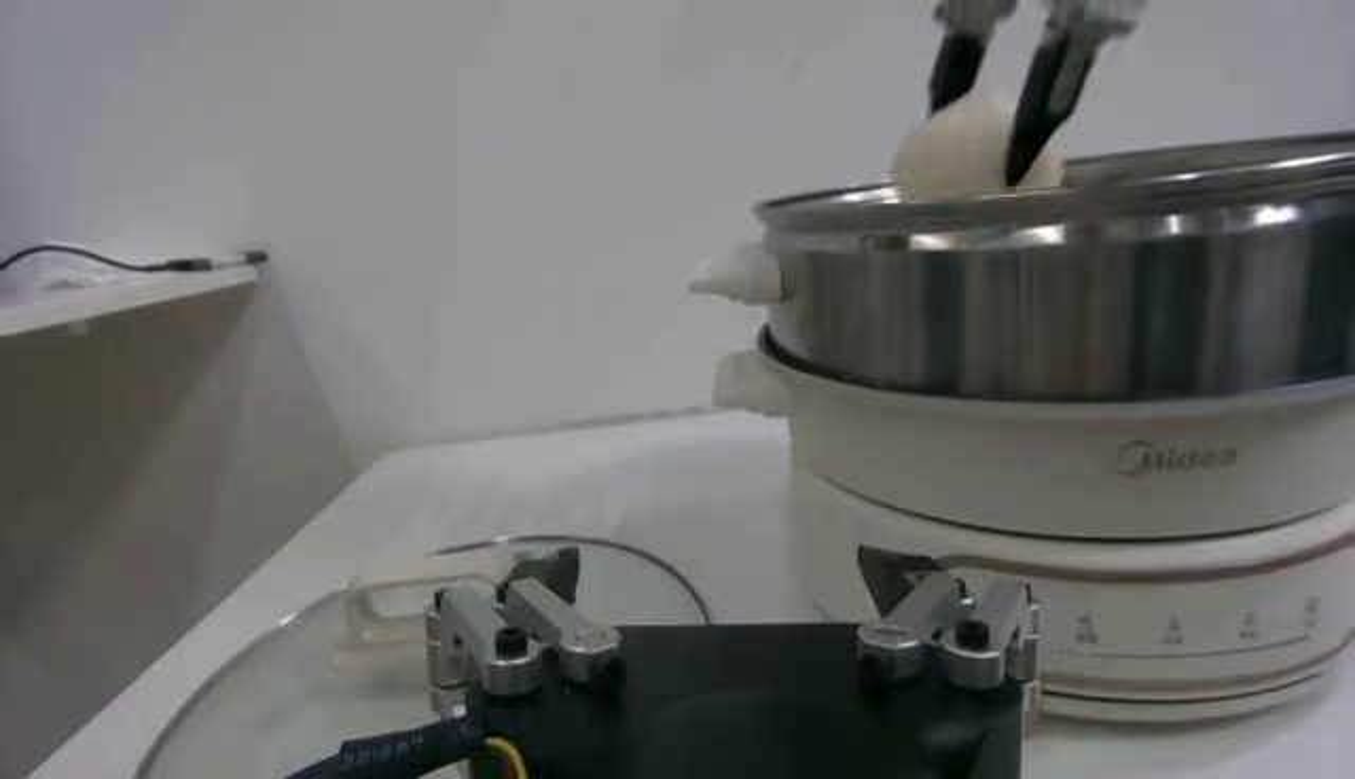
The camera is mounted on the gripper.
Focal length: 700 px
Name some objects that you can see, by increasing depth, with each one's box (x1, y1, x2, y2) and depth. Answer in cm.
- stainless steel steamer pot: [756, 133, 1355, 402], 22.0 cm
- white electric cooker: [692, 135, 1355, 722], 23.5 cm
- glass pot lid: [138, 536, 709, 779], 37.4 cm
- white shelf: [0, 267, 258, 337], 48.2 cm

